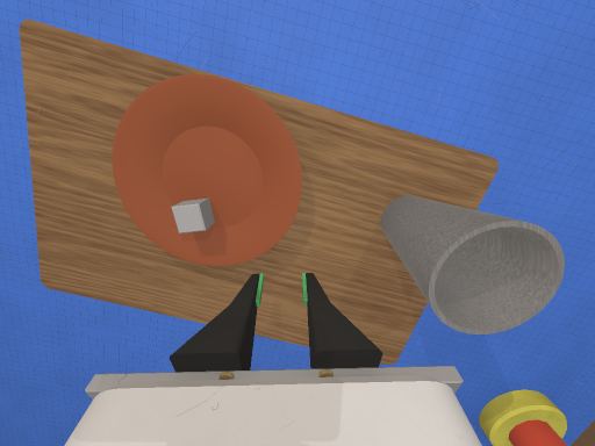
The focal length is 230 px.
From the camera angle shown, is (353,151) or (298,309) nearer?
(353,151)

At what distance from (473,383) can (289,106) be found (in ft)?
1.256

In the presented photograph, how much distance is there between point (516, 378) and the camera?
286 mm

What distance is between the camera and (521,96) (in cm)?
19.2

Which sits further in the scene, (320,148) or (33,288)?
(33,288)

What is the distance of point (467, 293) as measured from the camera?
15.5 cm

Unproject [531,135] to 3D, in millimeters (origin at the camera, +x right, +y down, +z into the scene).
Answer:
(200, -75, 200)

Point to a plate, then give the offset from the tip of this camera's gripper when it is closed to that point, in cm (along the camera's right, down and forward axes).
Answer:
(209, 162), offset (-6.9, -8.5, 6.7)

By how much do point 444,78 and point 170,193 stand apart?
25.3cm

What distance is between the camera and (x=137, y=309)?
0.861 feet

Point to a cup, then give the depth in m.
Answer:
[480,268], 0.161 m

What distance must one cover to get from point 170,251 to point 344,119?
0.198 metres

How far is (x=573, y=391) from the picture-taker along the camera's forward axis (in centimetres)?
29.1

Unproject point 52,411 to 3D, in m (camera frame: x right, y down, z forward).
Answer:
(-0.330, 0.255, 0.316)

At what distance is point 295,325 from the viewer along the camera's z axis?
0.869 ft

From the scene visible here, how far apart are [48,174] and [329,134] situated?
0.851ft

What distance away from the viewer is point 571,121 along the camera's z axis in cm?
19.7

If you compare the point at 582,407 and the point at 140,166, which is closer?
the point at 140,166

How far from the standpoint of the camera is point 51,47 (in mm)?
185

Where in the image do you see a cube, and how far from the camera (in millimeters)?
(193,215), 195 millimeters
